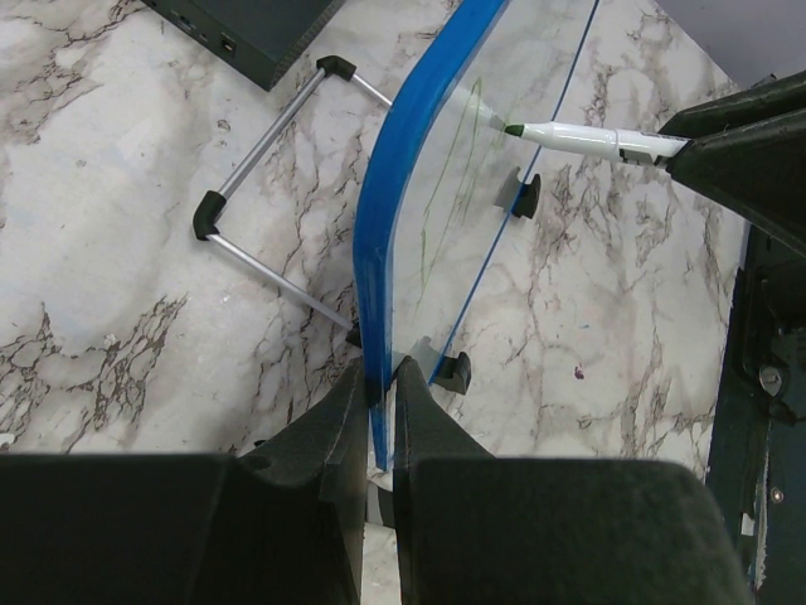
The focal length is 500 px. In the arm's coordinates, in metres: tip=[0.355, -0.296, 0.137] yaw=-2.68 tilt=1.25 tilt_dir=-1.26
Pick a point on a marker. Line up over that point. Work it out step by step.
Marker: pixel (617, 145)
Where the gripper would land: (297, 416)
Gap right in the image ≈ 0.056 m
Gap up in the image ≈ 0.065 m
Image right, in the arm's axes = (cos(yaw), sin(yaw)) = (cos(-2.68), sin(-2.68)) = (-0.895, -0.445)
Image up, in the arm's axes = (-sin(yaw), cos(yaw)) = (0.445, -0.895)
Move = gap right × image right + gap up × image up = 0.056 × (-0.895, -0.445) + 0.065 × (0.445, -0.895) = (-0.021, -0.083) m
New position = tip + move = (0.355, -0.296) + (-0.021, -0.083) = (0.334, -0.379) m
Distance to move = √((-0.021)² + (-0.083)²) = 0.086 m
Lined up to begin with (within 0.02 m)? 0.086 ≥ 0.02, so no
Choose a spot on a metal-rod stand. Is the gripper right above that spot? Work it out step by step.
Metal-rod stand: pixel (329, 66)
Where the gripper would land: (297, 416)
Gap right in the image ≈ 0.000 m
Gap up in the image ≈ 0.216 m
Image right, in the arm's axes = (cos(yaw), sin(yaw)) = (cos(-2.68), sin(-2.68)) = (-0.895, -0.445)
Image up, in the arm's axes = (-sin(yaw), cos(yaw)) = (0.445, -0.895)
Move = gap right × image right + gap up × image up = 0.000 × (-0.895, -0.445) + 0.216 × (0.445, -0.895) = (0.096, -0.193) m
New position = tip + move = (0.355, -0.296) + (0.096, -0.193) = (0.451, -0.489) m
Distance to move = √(0.096² + (-0.193)²) = 0.216 m
Lined up (within 0.02 m)? 0.216 ≥ 0.02, so no
